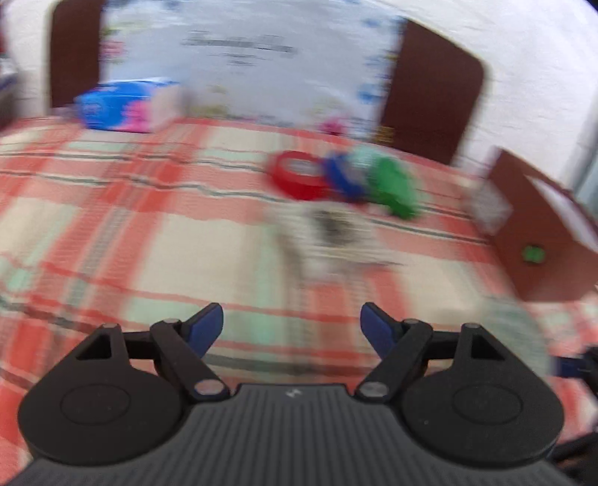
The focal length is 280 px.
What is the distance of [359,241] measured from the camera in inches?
8.35

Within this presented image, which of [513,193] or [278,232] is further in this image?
[513,193]

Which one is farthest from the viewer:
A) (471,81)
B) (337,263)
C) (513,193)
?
(471,81)

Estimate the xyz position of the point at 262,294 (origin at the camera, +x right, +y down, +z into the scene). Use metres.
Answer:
(-0.019, 0.035, 0.184)

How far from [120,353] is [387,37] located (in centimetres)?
48.9

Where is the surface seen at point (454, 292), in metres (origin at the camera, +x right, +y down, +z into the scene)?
(0.154, 0.047, 0.227)

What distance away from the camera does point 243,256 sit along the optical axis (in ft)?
0.673

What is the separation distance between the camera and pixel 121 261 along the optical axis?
0.175 meters

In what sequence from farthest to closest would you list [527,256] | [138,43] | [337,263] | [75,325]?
[138,43] → [527,256] → [337,263] → [75,325]

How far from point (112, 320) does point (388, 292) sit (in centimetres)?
19.8

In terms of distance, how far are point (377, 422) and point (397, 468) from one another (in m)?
0.014

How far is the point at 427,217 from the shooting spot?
313 millimetres

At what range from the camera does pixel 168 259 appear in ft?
0.614

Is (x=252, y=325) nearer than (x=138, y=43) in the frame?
Yes

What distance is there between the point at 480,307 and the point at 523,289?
8.0cm

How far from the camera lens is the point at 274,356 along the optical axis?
0.499 feet

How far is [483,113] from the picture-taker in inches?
16.98

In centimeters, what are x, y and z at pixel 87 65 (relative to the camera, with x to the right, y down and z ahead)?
(-35.3, -30.7, 31.1)

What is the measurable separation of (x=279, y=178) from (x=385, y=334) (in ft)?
0.666

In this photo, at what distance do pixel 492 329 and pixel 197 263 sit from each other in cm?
26.3

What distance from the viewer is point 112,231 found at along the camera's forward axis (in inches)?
7.52

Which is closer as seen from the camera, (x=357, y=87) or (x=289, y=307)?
(x=289, y=307)

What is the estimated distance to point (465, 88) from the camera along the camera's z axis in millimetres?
381
